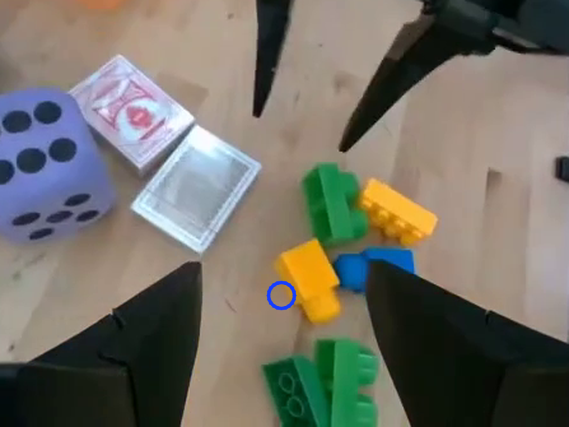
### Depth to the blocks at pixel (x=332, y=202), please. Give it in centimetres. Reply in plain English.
About 32.6 centimetres.

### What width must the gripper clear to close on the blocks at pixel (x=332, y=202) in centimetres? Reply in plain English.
Somewhere near 4.3 centimetres.

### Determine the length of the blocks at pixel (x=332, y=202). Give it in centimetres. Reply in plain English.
Looks like 6.7 centimetres.

